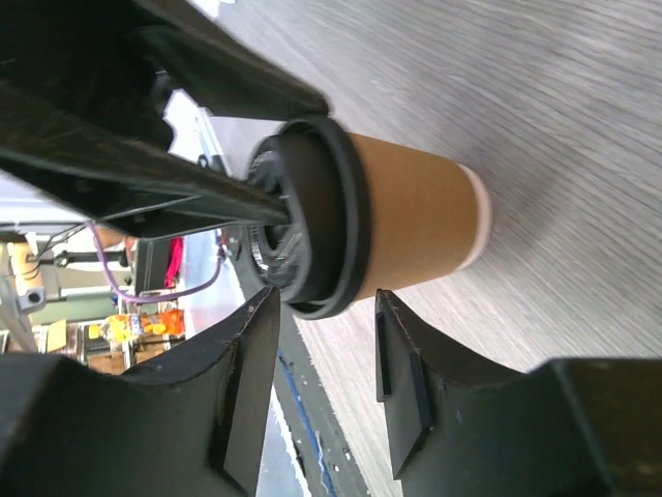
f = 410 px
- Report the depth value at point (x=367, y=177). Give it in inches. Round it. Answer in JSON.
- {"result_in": 6}
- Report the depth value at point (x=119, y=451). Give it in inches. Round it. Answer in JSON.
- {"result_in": 2}
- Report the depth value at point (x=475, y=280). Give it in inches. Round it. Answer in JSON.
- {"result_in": 8}
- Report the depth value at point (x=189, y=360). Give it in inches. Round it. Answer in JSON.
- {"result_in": 3}
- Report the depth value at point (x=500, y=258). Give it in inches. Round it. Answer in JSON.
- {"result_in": 8}
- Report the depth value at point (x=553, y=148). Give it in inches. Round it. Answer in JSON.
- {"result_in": 7}
